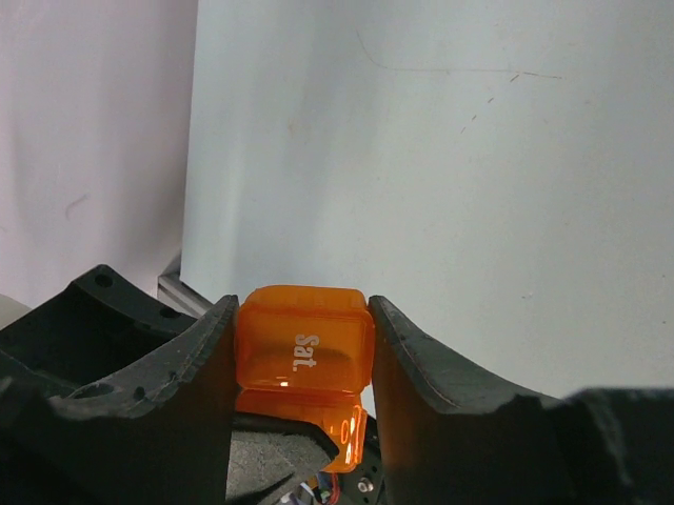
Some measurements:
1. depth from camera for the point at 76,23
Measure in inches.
Approximately 17.5 inches.
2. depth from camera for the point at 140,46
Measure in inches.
Approximately 19.7 inches.
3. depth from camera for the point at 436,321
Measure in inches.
Approximately 14.4 inches.
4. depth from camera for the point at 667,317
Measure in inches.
Approximately 10.7 inches.
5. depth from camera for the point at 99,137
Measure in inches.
Approximately 19.8 inches.
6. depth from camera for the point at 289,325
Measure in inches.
Approximately 5.0 inches.
